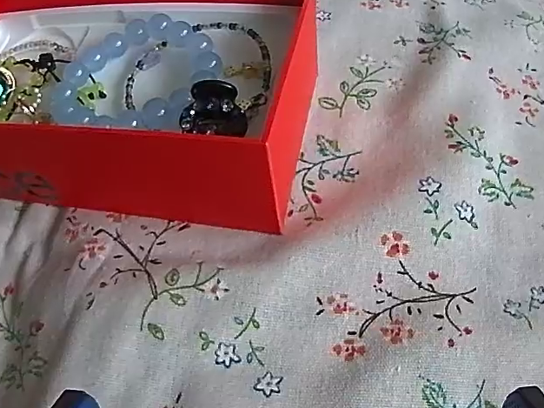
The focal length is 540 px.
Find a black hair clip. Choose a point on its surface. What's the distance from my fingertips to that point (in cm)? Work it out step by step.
Where the fingertips would meet: pixel (306, 396), depth ≈ 12.9 cm
Black hair clip: pixel (212, 105), depth ≈ 18.0 cm
Forward = object depth - fingertip depth = 18.0 - 12.9 = 5.1 cm
Right of the fingertips ≈ -3.2 cm
Down from the fingertips ≈ -8.6 cm
Straight-line distance = √(forward² + right² + down²) = √(5.1² + (-3.2)² + (-8.6)²) = 10.5 cm
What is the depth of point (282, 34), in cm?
20.7
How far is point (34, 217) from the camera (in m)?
0.222
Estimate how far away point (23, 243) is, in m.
0.216
